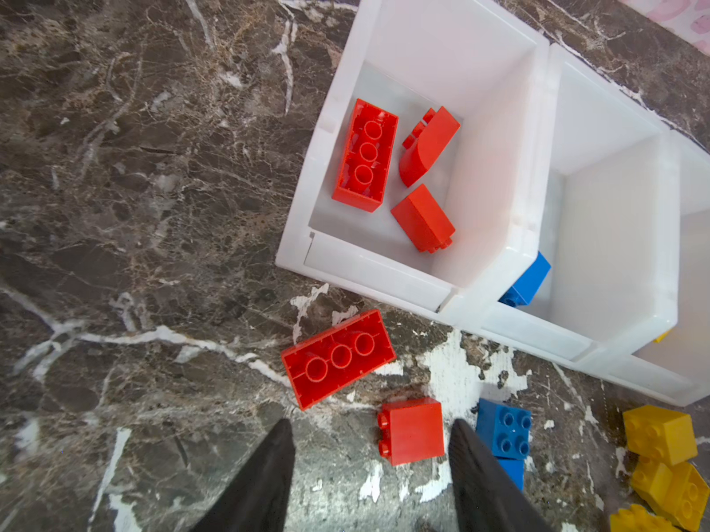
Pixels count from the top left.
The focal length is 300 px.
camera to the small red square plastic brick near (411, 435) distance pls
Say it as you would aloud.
One hundred ninety-four millimetres.
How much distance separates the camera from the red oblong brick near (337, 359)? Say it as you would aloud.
One hundred eighty-four millimetres.
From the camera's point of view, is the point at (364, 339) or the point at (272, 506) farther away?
The point at (364, 339).
